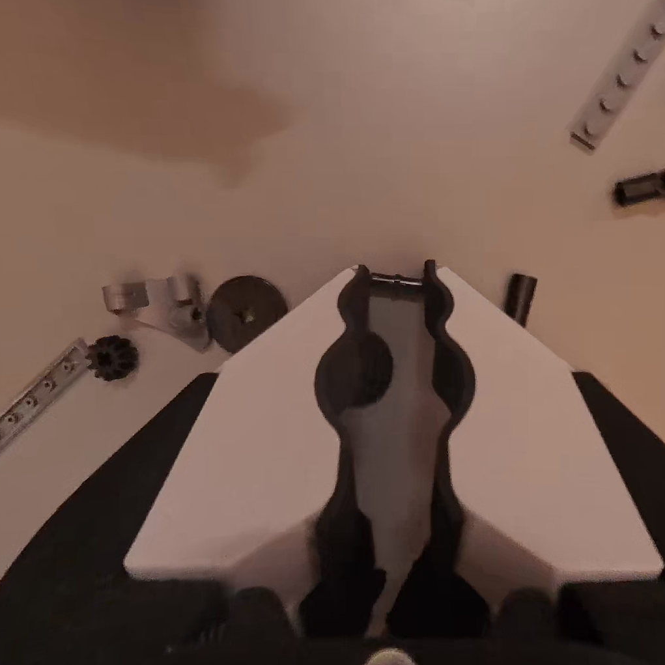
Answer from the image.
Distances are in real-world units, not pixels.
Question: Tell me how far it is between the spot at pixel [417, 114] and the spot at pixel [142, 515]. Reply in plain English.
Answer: Approximately 5.0 inches.

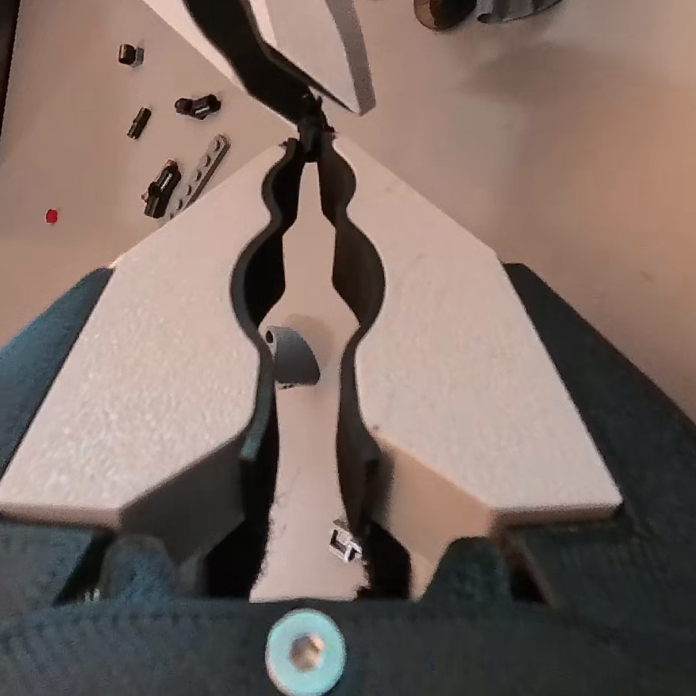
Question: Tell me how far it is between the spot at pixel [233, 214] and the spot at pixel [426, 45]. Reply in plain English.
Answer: Approximately 4.9 inches.

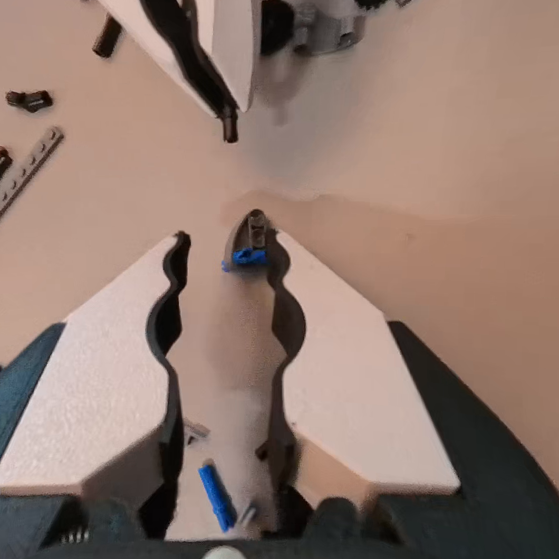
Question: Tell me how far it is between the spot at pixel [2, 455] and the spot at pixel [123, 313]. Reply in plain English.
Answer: Approximately 1.5 inches.

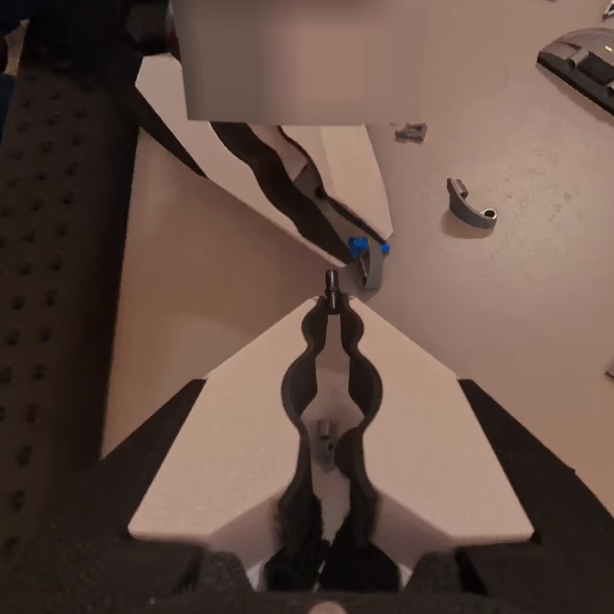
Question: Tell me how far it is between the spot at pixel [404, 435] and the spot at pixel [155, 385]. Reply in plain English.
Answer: Approximately 7.3 inches.

